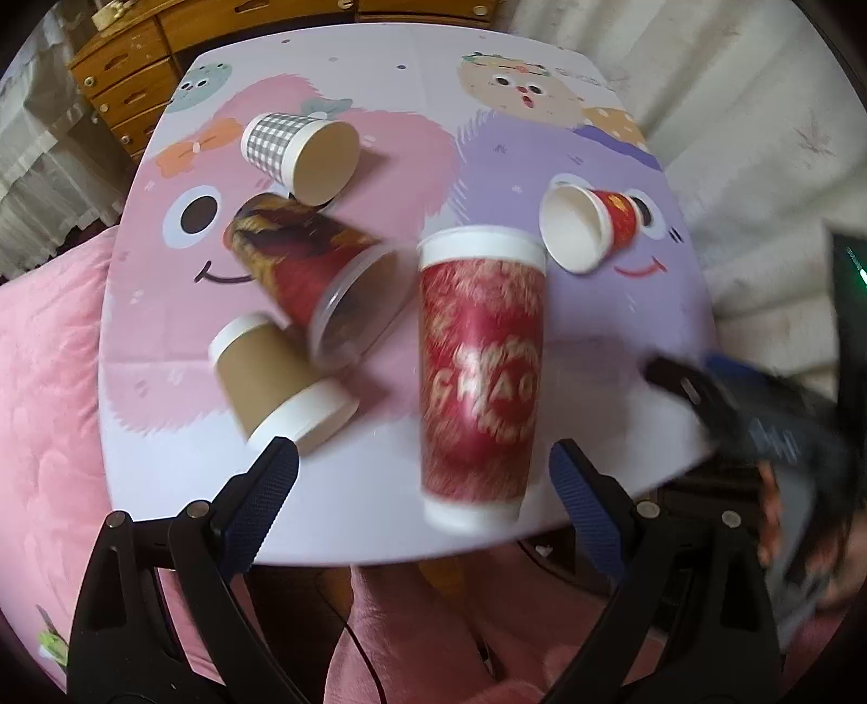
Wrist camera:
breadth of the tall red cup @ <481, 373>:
7.2 cm.
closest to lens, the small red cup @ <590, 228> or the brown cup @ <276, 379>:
The brown cup.
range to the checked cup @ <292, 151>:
19.9 cm.
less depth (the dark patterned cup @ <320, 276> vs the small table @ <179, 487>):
The dark patterned cup.
